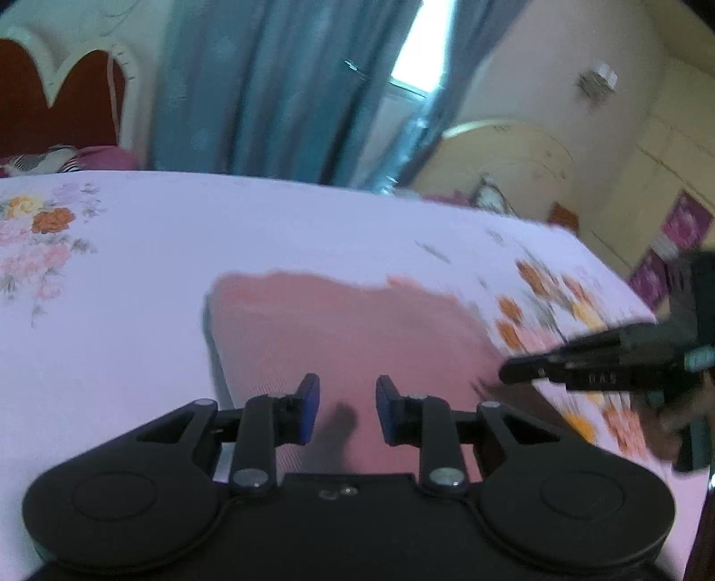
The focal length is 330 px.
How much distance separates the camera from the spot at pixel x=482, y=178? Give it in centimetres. Maybe 165.3 cm.
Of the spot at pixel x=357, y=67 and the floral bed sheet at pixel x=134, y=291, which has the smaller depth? The floral bed sheet at pixel x=134, y=291 is in front.
